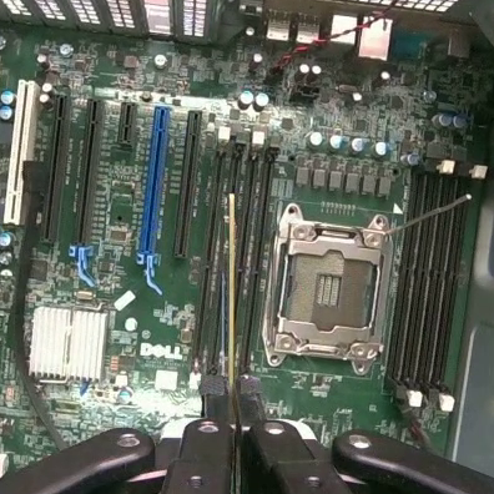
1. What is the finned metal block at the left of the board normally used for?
It draws heat away from a chip to keep it cool.
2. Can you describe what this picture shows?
A black gripper reaches over a green Dell computer motherboard with an empty metal-framed processor socket, memory slots, expansion slots and a finned heatsink.
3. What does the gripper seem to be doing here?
It seems to be working on a computer motherboard, though the exact step isn't clear.
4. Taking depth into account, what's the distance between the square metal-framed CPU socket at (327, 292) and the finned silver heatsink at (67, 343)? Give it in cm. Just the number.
16.4
